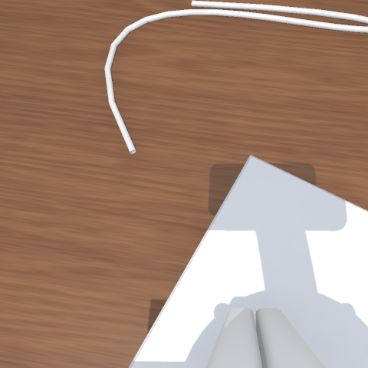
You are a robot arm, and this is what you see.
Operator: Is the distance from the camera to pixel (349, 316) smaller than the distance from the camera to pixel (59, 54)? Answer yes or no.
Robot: yes
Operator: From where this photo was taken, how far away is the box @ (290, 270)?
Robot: approx. 0.114 m
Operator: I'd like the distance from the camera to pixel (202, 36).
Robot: approx. 0.227 m
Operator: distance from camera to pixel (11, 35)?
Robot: approx. 0.240 m
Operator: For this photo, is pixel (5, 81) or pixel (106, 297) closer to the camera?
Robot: pixel (106, 297)
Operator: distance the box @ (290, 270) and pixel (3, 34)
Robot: approx. 0.220 m
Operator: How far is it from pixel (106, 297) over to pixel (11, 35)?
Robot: approx. 0.168 m
